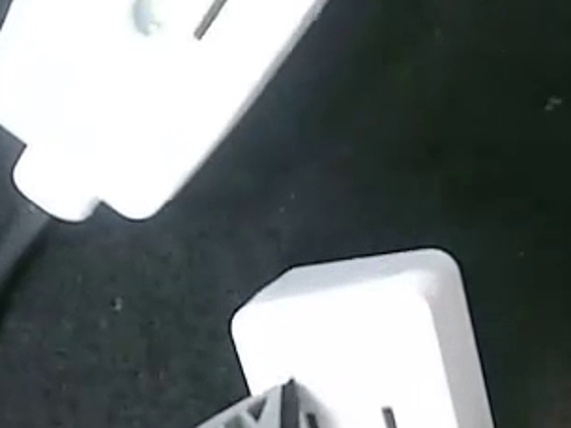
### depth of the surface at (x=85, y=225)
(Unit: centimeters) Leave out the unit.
11.2

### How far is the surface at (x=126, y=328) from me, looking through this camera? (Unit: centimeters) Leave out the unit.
11.5

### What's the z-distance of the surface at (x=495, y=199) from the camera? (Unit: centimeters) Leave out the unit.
11.0

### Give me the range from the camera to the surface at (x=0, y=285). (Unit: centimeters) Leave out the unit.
11.5

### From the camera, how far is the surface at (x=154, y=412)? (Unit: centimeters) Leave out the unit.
12.0

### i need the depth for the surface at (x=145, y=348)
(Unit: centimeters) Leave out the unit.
11.6

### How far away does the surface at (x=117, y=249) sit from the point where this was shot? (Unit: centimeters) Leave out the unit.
11.2

